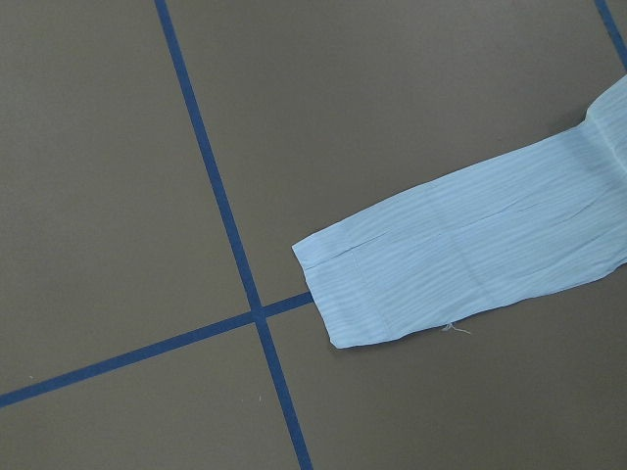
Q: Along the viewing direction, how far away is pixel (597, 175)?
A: 0.409 m
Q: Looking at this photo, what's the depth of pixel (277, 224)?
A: 0.405 m
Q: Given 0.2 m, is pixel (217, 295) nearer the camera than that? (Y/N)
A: N
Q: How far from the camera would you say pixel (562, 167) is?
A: 0.410 m
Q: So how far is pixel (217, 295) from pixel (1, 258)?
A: 0.195 m
